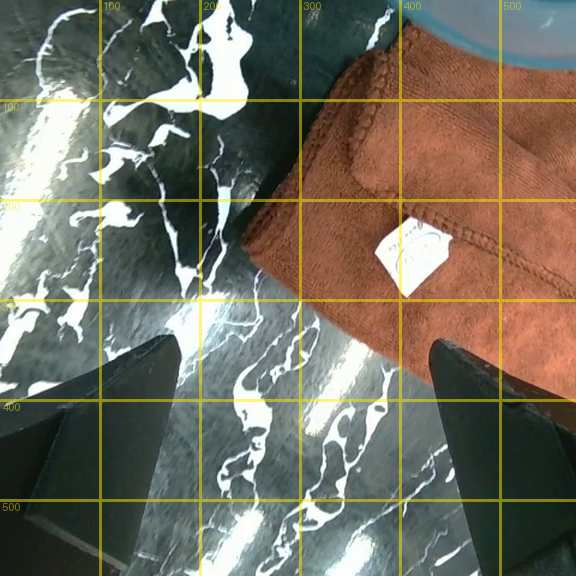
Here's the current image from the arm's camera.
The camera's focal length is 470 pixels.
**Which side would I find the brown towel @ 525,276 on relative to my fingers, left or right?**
Right.

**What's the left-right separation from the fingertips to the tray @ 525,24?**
Right: 50 millimeters.

